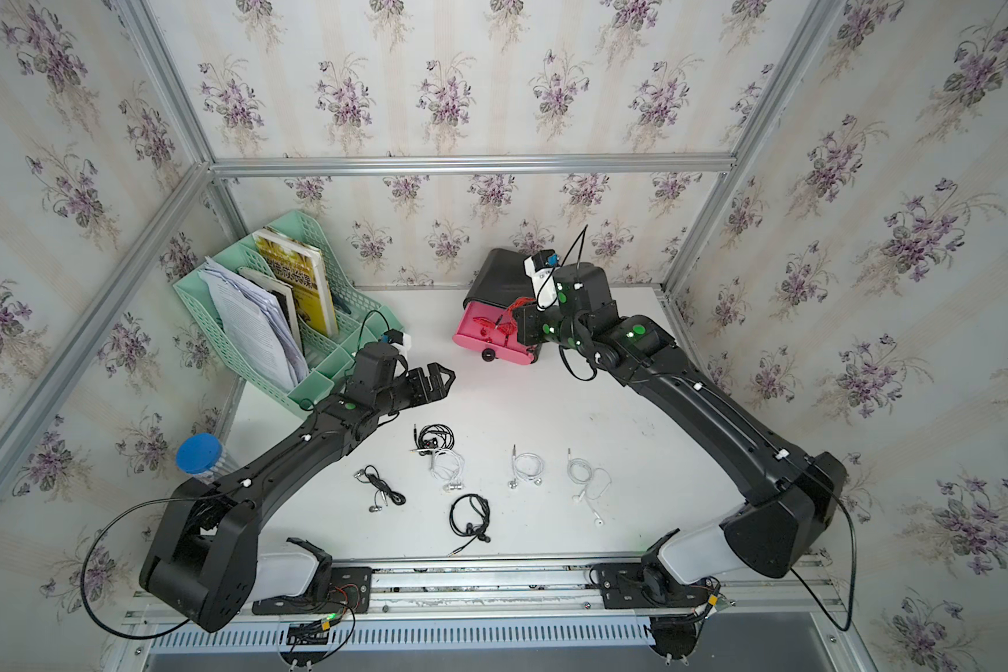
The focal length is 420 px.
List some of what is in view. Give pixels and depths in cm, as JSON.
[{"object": "white earphones", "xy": [447, 466], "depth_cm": 89.7}, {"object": "white paper stack", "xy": [250, 314], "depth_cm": 84.8}, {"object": "blue lidded shiny can", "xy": [196, 451], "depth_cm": 71.6}, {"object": "black earphones", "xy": [370, 474], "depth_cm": 87.8}, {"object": "yellow book", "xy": [300, 265], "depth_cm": 93.3}, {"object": "dark thin book", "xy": [281, 291], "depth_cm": 93.0}]
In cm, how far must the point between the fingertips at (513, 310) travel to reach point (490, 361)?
18.6
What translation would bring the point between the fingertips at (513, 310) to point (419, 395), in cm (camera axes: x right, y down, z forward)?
-16.8, 15.0, -1.9
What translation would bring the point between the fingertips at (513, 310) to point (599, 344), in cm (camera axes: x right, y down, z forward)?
7.8, 5.2, -22.9
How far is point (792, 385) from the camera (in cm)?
85.0
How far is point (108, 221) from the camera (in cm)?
71.0
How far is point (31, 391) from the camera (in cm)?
56.3
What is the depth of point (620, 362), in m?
0.523
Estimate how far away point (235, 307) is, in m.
0.864
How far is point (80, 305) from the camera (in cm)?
65.8
